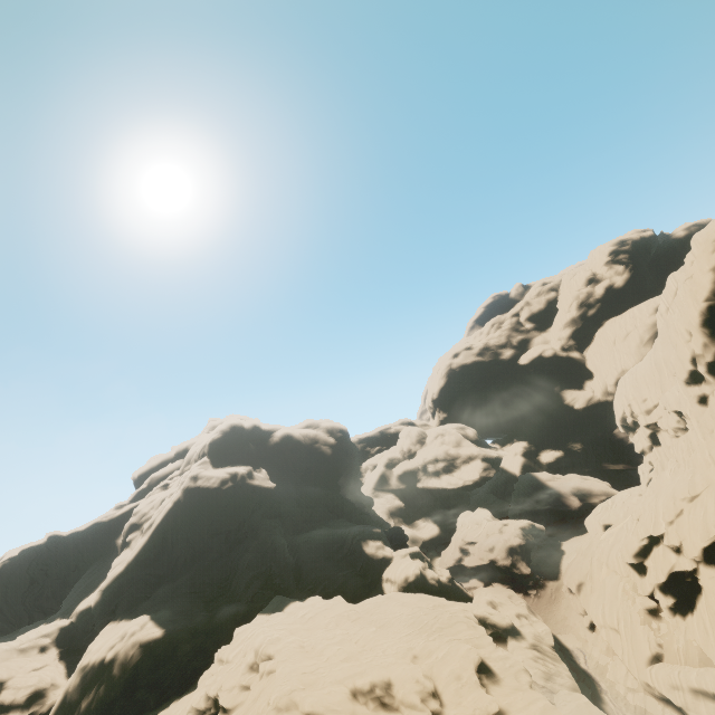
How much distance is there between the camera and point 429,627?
107 ft

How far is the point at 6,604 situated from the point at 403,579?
2383 inches

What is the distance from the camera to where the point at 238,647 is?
32.7 meters

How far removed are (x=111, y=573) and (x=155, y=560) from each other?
5.24 meters

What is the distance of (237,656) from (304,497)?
32.6 m

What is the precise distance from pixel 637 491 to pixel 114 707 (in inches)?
2833

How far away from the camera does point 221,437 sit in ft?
220

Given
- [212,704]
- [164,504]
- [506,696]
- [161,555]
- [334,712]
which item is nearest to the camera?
[334,712]

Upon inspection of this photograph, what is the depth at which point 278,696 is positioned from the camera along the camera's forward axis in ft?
77.1

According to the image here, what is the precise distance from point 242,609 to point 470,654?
27.2 m

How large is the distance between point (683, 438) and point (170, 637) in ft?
208

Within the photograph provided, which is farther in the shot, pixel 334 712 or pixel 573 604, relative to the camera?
pixel 573 604

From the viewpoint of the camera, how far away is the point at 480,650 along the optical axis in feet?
97.3

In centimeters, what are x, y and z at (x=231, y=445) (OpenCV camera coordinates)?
(-2399, 1674, 6825)

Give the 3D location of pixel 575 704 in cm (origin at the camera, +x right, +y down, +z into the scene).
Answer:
(1776, 2820, 2906)

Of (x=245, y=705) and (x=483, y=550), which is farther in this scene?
(x=483, y=550)

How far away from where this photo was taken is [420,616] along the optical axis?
34094mm

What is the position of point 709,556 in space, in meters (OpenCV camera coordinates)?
(29.99, 16.97, 30.42)

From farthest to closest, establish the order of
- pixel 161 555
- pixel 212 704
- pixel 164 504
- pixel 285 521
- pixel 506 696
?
pixel 285 521 > pixel 164 504 > pixel 161 555 > pixel 212 704 > pixel 506 696

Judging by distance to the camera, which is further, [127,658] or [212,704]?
[127,658]

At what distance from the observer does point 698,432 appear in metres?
37.8

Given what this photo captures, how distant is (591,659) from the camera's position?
127 feet

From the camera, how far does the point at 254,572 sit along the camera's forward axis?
46438mm
